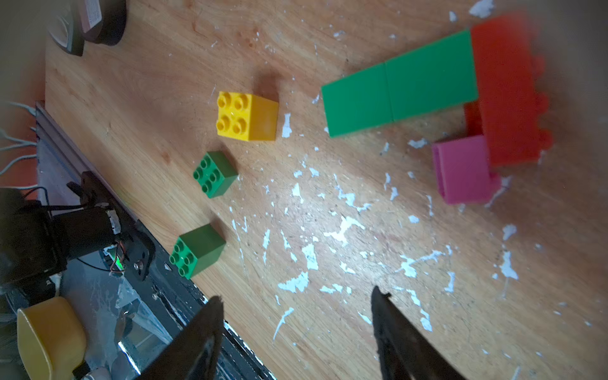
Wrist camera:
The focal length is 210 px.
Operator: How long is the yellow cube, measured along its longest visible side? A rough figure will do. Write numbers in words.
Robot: Five centimetres.
